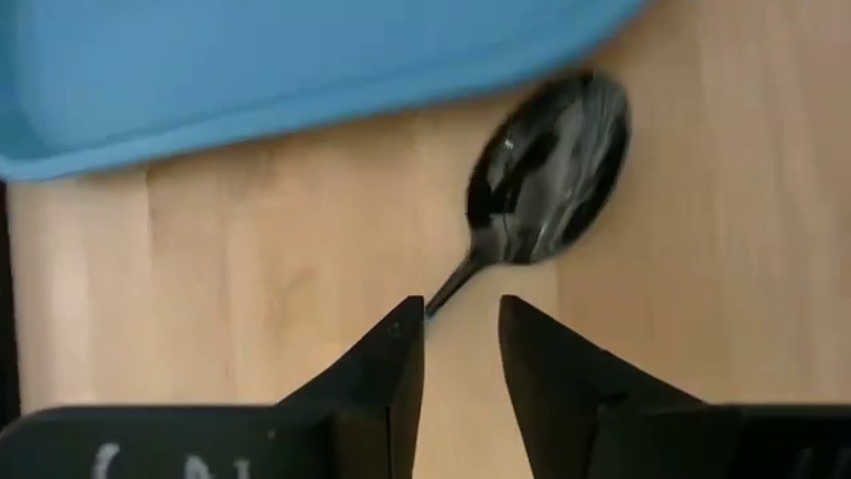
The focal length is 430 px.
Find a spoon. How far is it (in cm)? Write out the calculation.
Location: (551, 160)
Edge pixels: (472, 173), (582, 232)
Size in pixels = √((582 - 472)² + (232 - 173)²) = 125 px
Physical size ≈ 4.4 cm
Depth = focal length × physical size / size in pixels = 430 × 4.4 / 125 = 15.1 cm
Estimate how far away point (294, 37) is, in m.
0.188
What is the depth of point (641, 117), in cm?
14.1
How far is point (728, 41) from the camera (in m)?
0.132
